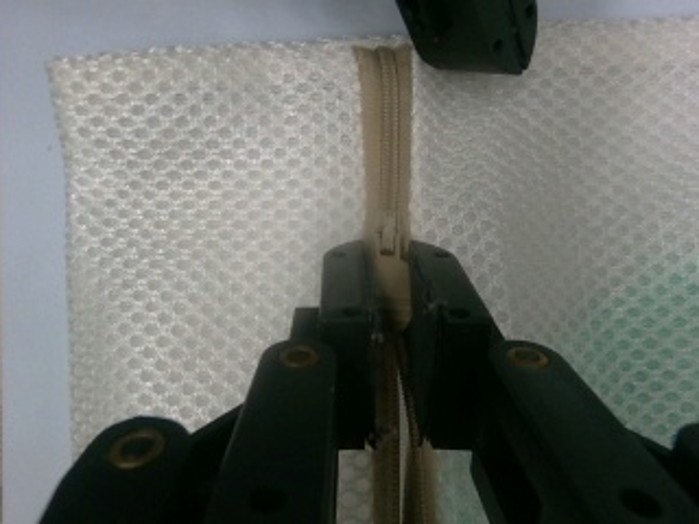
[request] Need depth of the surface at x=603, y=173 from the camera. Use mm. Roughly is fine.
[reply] Measured from the camera, the surface at x=603, y=173 is 123 mm away.
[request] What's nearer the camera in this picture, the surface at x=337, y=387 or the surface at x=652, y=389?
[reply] Measured from the camera, the closer of the surface at x=337, y=387 and the surface at x=652, y=389 is the surface at x=337, y=387.
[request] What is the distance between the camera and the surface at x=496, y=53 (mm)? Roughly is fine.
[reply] By my estimate, the surface at x=496, y=53 is 104 mm from the camera.
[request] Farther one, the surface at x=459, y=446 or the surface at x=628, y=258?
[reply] For the surface at x=459, y=446 versus the surface at x=628, y=258, the deeper object is the surface at x=628, y=258.
